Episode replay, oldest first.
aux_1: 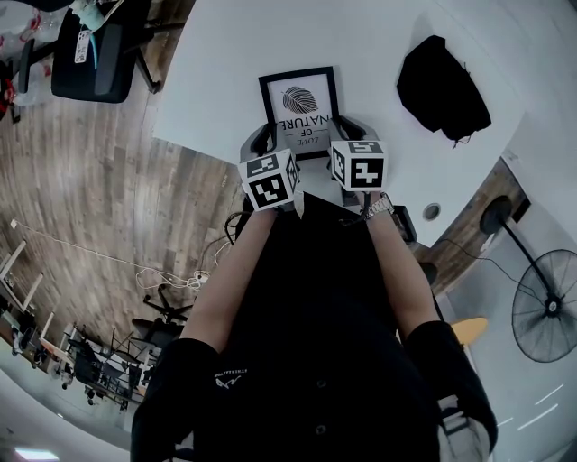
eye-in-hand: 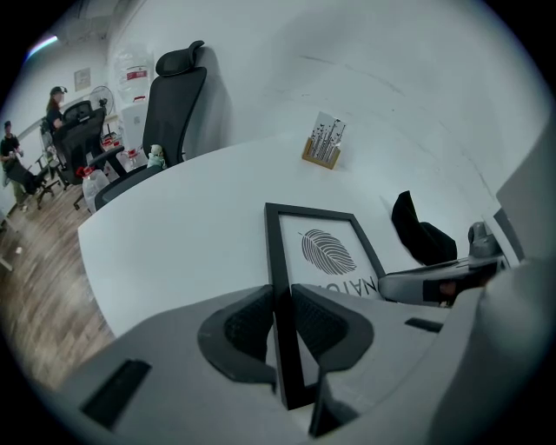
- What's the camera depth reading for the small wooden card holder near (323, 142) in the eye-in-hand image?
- ~13.7 in.
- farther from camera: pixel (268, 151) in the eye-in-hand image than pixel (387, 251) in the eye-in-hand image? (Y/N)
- Y.
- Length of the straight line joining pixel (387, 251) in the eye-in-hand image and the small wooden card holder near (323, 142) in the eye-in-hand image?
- ~13.2 in.
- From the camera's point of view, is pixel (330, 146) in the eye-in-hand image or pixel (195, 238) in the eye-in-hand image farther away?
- Pixel (330, 146) in the eye-in-hand image.
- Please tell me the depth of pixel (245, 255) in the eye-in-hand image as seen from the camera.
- ~5.4 in.
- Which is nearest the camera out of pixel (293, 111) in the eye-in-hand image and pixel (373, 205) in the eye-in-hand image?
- Pixel (373, 205) in the eye-in-hand image.
